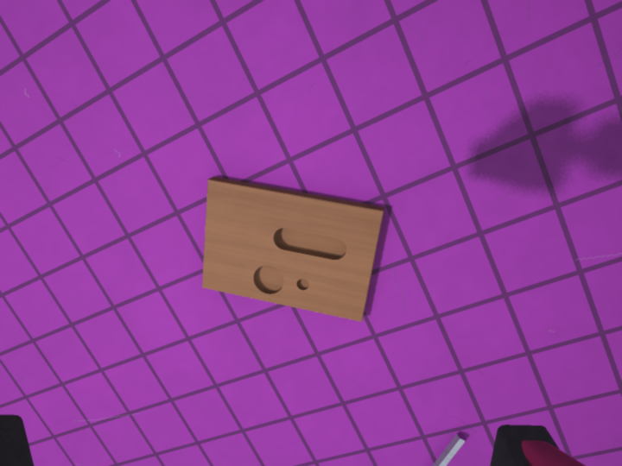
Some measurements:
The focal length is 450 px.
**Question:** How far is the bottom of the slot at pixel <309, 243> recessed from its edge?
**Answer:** 0.7 centimetres.

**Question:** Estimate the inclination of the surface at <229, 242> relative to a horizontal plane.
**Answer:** 0 degrees.

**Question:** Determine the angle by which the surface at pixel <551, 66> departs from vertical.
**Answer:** 90 degrees.

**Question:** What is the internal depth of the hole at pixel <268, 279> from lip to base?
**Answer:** 0.5 centimetres.

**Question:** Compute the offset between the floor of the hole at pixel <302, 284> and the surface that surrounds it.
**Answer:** 0.4 centimetres.

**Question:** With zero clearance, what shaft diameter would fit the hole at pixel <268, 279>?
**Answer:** 2.0 centimetres.

